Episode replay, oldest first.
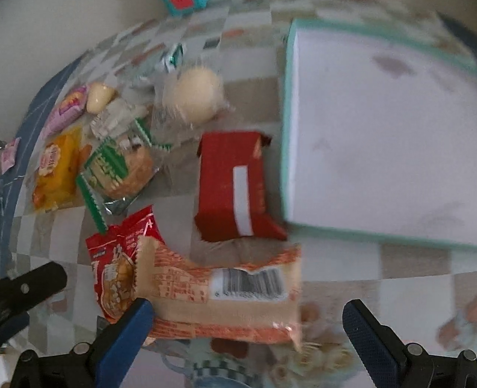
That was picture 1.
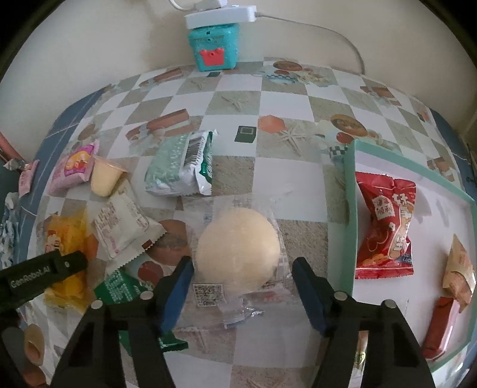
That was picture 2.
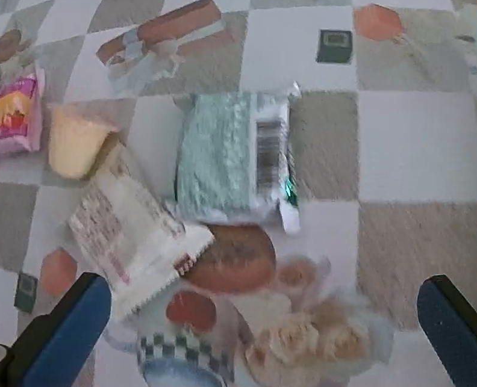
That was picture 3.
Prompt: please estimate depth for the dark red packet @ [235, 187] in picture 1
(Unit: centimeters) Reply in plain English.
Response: The camera is separated from the dark red packet @ [235, 187] in picture 1 by 13.6cm.

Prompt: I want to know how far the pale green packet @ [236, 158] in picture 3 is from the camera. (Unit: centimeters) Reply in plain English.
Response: The distance between the lens and the pale green packet @ [236, 158] in picture 3 is 16.1cm.

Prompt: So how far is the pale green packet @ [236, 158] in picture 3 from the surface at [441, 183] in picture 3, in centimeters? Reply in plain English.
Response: The vector from the pale green packet @ [236, 158] in picture 3 to the surface at [441, 183] in picture 3 has a length of 9.9cm.

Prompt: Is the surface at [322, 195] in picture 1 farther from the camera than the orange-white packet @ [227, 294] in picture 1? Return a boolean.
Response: True

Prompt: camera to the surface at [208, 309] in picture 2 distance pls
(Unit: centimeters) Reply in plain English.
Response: From where the picture was taken, the surface at [208, 309] in picture 2 is about 12.1cm away.

